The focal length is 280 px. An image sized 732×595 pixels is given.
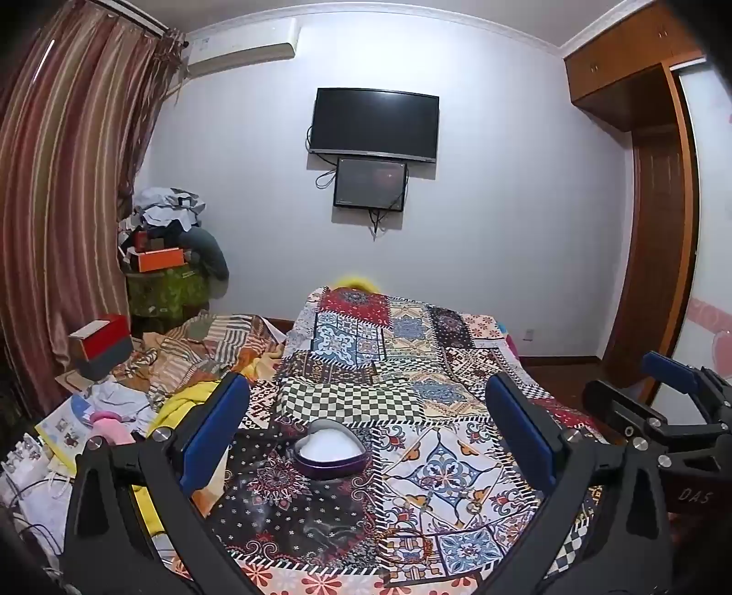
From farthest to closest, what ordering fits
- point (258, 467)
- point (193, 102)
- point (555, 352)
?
point (555, 352) > point (193, 102) > point (258, 467)

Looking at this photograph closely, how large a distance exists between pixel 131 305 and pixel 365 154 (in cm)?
172.3

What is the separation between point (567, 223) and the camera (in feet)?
5.143

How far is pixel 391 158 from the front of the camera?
147.1 centimetres

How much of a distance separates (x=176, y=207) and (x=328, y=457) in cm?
164.9

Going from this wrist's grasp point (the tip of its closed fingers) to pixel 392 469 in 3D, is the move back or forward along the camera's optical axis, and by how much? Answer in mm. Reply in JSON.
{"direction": "forward", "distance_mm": 220}

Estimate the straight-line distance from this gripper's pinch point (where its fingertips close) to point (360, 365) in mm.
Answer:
631

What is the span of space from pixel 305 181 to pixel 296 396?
142.2 centimetres

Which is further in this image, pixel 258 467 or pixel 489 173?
pixel 489 173

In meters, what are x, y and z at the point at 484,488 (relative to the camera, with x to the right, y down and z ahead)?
(0.169, 0.280, 0.310)

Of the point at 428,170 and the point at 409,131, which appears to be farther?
the point at 428,170

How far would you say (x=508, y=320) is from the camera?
5.833 ft

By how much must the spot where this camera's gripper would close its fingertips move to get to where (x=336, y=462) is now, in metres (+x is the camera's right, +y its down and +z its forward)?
(-0.039, 0.183, 0.188)

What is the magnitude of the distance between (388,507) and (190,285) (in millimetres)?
1665

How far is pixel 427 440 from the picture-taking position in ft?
1.285

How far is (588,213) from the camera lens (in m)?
1.535

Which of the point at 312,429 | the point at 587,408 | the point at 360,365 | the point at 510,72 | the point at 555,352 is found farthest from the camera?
the point at 555,352

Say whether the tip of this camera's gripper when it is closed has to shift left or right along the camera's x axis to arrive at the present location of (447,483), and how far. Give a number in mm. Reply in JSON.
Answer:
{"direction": "right", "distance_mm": 116}

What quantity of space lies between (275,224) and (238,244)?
0.293m

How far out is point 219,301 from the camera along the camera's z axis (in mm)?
1788

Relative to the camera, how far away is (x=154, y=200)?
50.56 inches

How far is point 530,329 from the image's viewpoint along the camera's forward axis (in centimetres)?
179.4

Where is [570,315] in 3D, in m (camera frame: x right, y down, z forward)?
(1.568, 0.159, 1.752)

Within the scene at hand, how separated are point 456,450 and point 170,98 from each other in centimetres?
266.5

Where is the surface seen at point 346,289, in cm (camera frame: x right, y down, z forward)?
(-7.8, -1.9, 106.5)

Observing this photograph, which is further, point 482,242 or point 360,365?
point 482,242

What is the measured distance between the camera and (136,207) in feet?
4.115
